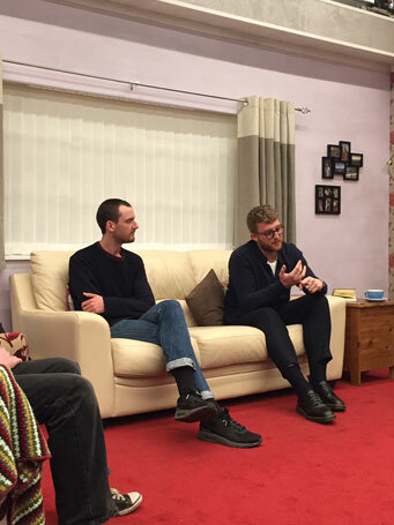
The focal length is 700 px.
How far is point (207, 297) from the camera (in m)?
4.059
